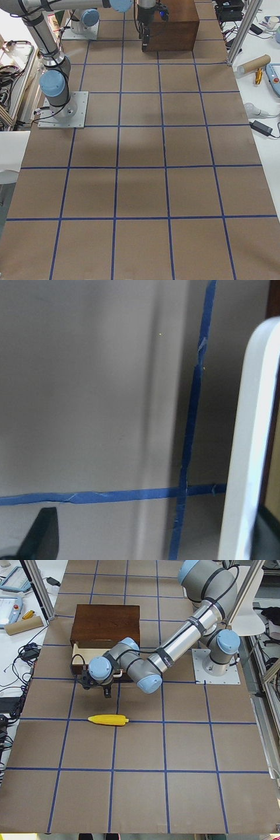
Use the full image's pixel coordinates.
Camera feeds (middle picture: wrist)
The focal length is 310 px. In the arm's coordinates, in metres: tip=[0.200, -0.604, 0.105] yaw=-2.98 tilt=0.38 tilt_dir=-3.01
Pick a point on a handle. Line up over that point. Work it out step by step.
Handle: at (252, 442)
Spot straight below the gripper: (92, 455)
Gap right in the image: about 0.031 m
Gap up in the image: about 0.043 m
Image right, in the arm's axes = (cos(yaw), sin(yaw)) = (cos(-2.98), sin(-2.98)) = (-0.987, -0.161)
Image up, in the arm's axes = (-sin(yaw), cos(yaw)) = (0.161, -0.987)
Move = gap right * image right + gap up * image up = 0.031 * (-0.987, -0.161) + 0.043 * (0.161, -0.987) = (-0.024, -0.047) m
Goal = tip + move = (0.200, -0.604) + (-0.024, -0.047) = (0.176, -0.651) m
Distance to move = sqrt((-0.024)^2 + (-0.047)^2) = 0.053 m
Already lined up (within 0.02 m)? 0.053 >= 0.02, so no
